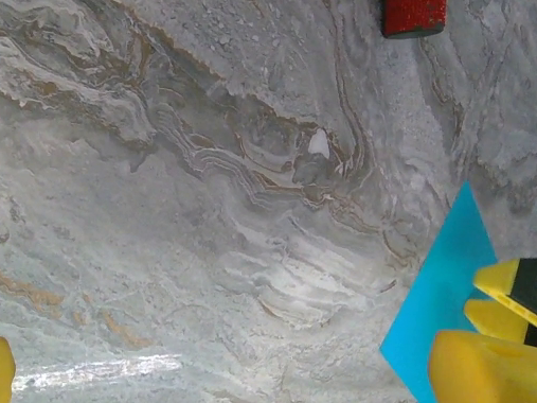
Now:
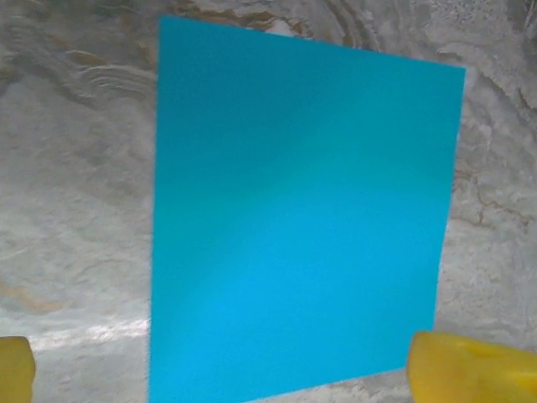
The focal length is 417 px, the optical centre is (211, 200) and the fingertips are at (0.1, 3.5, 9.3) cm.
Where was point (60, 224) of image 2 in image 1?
[163, 272]
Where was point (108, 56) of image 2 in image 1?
[216, 141]
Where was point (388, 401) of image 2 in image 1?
out of view
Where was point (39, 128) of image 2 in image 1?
[162, 192]
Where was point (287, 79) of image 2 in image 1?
[320, 172]
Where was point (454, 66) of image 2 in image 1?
[413, 174]
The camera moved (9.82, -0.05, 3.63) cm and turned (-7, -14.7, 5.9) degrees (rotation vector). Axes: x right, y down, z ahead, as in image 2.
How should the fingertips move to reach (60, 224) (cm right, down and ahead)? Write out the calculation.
Match in image 1: (163, 272)
Lens distortion: small
Without the rotation = (163, 272) rotated by (7, 14.7, -5.9) degrees = (275, 219)
Shift in x = 275 - 60 = 215 px
Pixels from centre = 275 - 211 = 64 px
Depth = (focal length · move right - pixels from centre · move ahead) / shift = (417 · 9.82 - 64 · 3.63) / 215 = (4094.94 - 232.32) / 215 = 3862.62 / 215 = 18.0 cm
Right of the camera = (x - centre x) · depth / focal length = (60 - 211) · 18.0 / 417 = -6.5 cm
Down from the camera = (y - centre y) · depth / focal length = (224 - 200) · 18.0 / 417 = 1.0 cm
Offset = (right, down, depth) - fingertips = (-6.5, 1.0, 18.0) - (0.1, 3.5, 9.3) = (-6.6, -2.5, 8.7) cm
If I closed now, would that point be between the fingertips? no
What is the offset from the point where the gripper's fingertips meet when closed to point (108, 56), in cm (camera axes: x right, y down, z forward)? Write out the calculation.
Match in image 1: (216, 141)
Lens distortion: small
Without the rotation = (216, 141) rotated by (7, 14.7, -5.9) degrees = (318, 79)
Shift in x = 318 - 108 = 210 px
Pixels from centre = 318 - 211 = 107 px
Depth = (focal length · move right - pixels from centre · move ahead) / shift = (417 · 9.82 - 107 · 3.63) / 210 = (4094.94 - 388.41) / 210 = 3706.53 / 210 = 17.7 cm
Right of the camera = (x - centre x) · depth / focal length = (108 - 211) · 17.7 / 417 = -4.4 cm
Down from the camera = (y - centre y) · depth / focal length = (56 - 200) · 17.7 / 417 = -6.1 cm
Offset = (right, down, depth) - fingertips = (-4.4, -6.1, 17.7) - (0.1, 3.5, 9.3) = (-4.5, -9.6, 8.4) cm
If I closed now, would that point be between the fingertips? no
